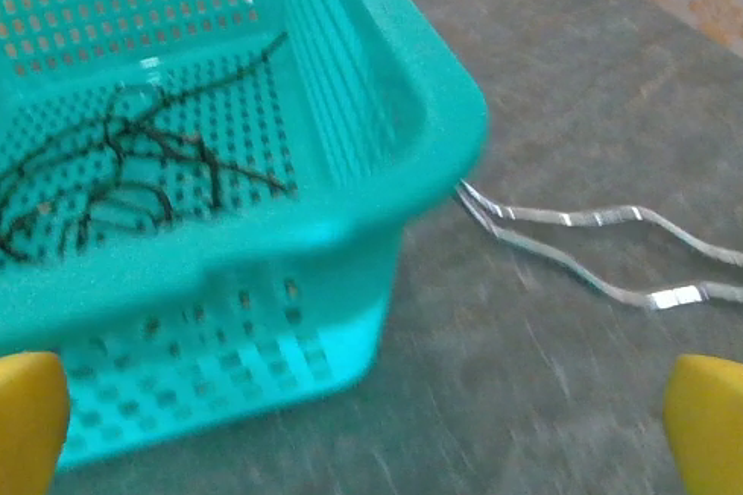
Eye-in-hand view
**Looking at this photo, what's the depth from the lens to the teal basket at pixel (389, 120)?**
16.0cm.

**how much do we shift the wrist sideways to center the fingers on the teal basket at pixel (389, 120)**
Right: 0.6cm.

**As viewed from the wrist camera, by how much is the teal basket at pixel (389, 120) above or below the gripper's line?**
Up: 1.2cm.

